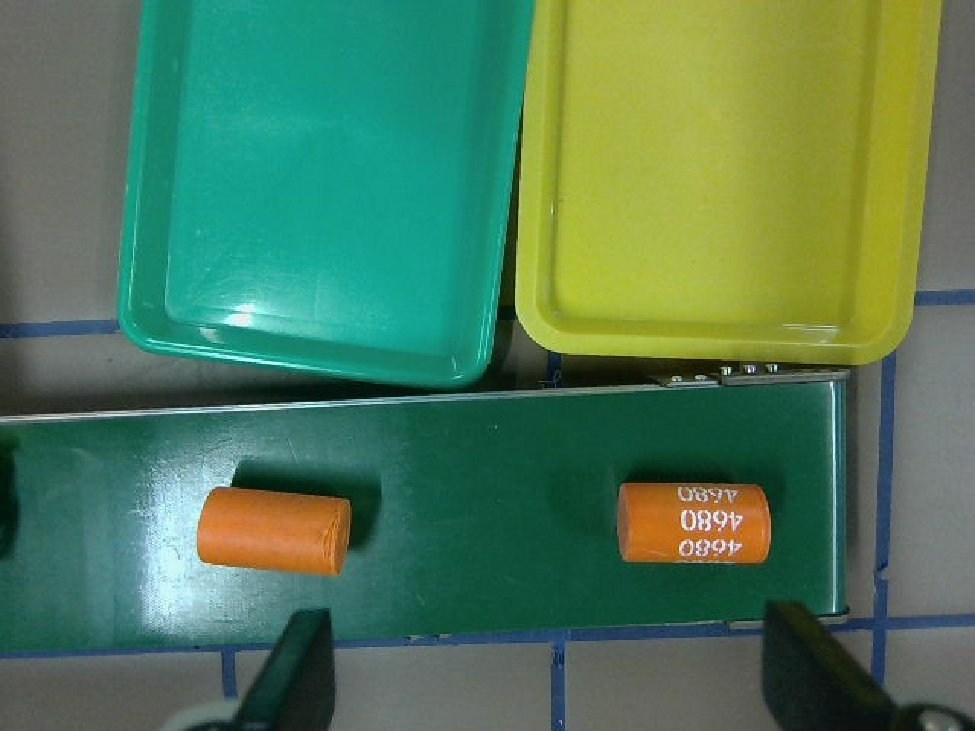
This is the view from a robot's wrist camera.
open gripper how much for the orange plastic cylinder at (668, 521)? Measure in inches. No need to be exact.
2 inches.
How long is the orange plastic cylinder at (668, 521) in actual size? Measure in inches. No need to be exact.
3 inches.
